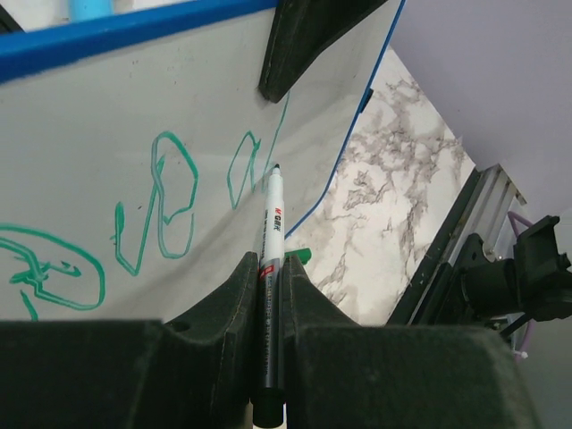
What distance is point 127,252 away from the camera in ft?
0.414

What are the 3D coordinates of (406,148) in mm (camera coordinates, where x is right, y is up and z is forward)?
(167, 99, 495)

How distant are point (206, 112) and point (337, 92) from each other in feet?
0.409

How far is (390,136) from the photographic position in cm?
48.4

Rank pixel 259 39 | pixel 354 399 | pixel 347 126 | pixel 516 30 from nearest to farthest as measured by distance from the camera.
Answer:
pixel 354 399
pixel 259 39
pixel 347 126
pixel 516 30

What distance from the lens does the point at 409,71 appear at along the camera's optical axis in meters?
0.632

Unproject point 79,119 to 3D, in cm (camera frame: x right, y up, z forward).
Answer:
(-4.8, 2.3, 8.0)

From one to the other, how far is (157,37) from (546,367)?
2.057 ft

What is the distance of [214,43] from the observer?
10.2 cm

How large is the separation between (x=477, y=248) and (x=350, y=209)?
234 mm

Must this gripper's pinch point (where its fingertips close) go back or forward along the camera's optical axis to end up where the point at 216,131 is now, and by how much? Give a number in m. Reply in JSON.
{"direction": "back", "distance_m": 0.019}

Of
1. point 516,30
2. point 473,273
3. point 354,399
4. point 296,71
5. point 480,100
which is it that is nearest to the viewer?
point 354,399

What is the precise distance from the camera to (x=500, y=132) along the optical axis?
60.5cm

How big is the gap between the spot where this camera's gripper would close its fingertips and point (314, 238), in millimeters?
196

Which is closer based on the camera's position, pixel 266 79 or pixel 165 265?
pixel 266 79

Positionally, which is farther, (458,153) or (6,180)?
(458,153)

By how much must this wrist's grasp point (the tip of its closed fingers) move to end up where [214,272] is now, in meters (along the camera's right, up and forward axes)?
(-0.040, -0.014, 0.068)

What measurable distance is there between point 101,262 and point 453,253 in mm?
457

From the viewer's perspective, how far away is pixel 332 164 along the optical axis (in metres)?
0.310

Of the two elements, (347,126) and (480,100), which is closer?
(347,126)

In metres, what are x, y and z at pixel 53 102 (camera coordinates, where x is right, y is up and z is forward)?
(-0.049, 0.024, 0.072)

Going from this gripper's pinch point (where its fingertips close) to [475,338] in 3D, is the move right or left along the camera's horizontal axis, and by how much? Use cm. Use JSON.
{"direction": "right", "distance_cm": 2.5}

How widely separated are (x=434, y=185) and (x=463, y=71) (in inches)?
9.15

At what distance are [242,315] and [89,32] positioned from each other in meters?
0.069

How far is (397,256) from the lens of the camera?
0.403 meters

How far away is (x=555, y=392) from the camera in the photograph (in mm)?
484

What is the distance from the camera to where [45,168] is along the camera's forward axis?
80mm
